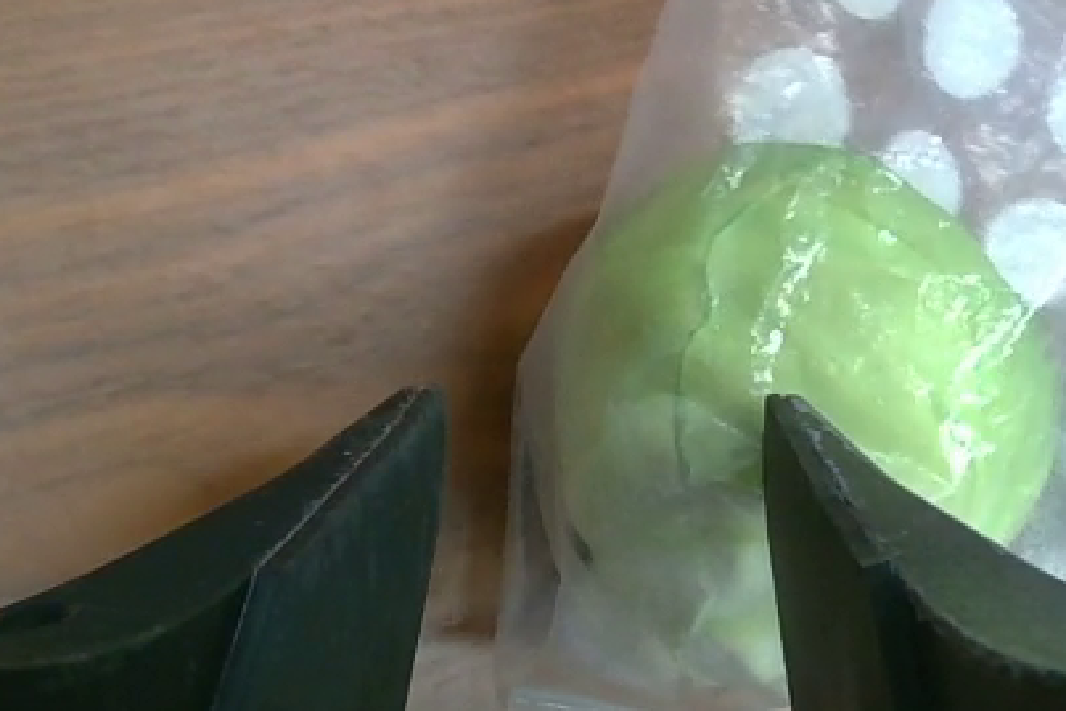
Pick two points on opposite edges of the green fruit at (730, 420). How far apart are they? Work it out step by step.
Physical size ~ 8.0 cm
Edge pixels: (570, 511), (993, 271)
Size in pixels = sqrt((993 - 570)**2 + (511 - 271)**2) = 486 px
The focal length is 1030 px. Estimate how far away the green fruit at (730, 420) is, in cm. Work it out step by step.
Distance = focal length * physical size / size in pixels = 1030 * 8.0 / 486 = 17.0 cm
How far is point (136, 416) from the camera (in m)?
0.181
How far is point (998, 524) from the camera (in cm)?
16.2
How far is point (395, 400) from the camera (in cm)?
13.6
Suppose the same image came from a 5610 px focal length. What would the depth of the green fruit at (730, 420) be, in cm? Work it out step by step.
Distance = focal length * physical size / size in pixels = 5610 * 8.0 / 486 = 92.3 cm
